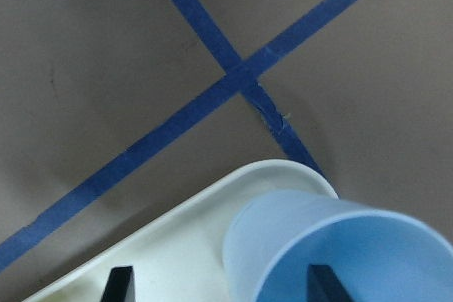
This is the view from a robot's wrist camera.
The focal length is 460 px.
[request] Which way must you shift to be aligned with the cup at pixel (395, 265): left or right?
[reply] Right.
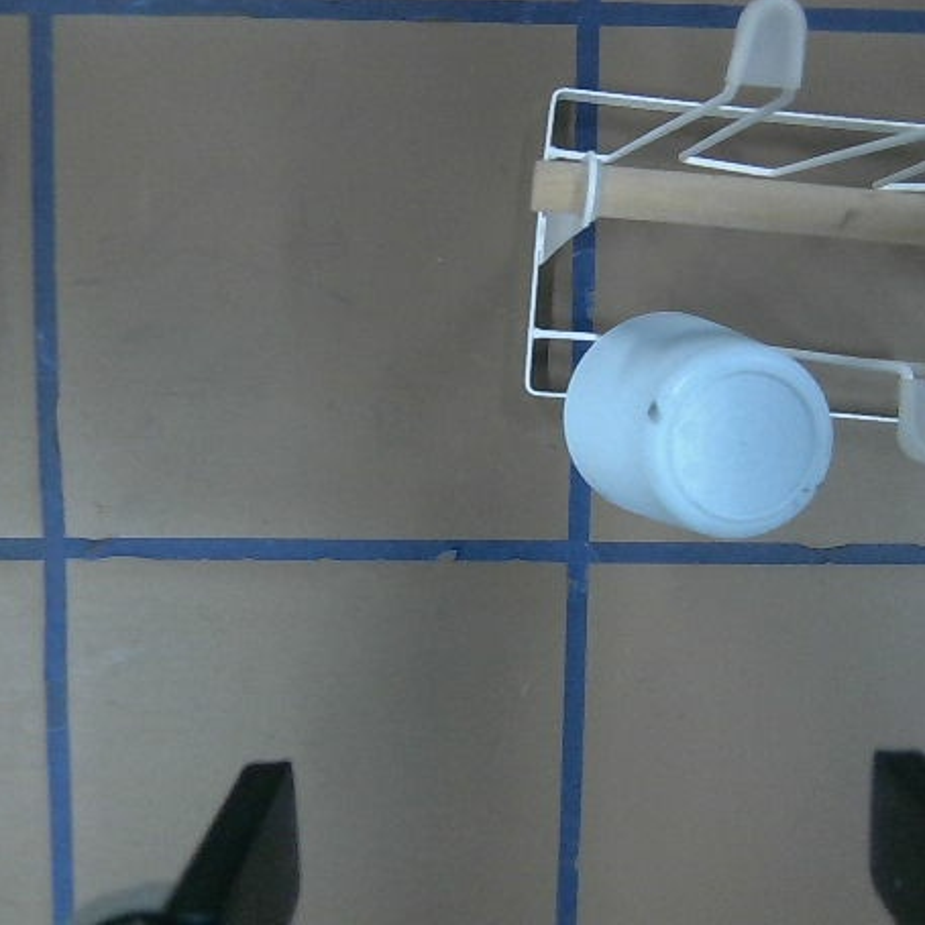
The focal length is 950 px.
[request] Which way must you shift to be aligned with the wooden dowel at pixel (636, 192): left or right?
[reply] Right.
